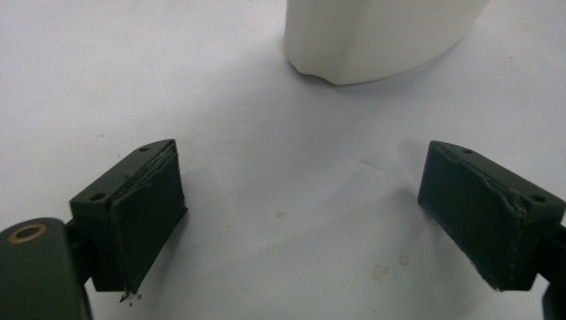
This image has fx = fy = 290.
camera depth of the spot at column 475, row 103:
0.122 metres
the white bottle near column 373, row 34 depth value:
0.101 metres
the white bottle near column 373, row 34–the spot at column 260, row 172 distance:
0.063 metres
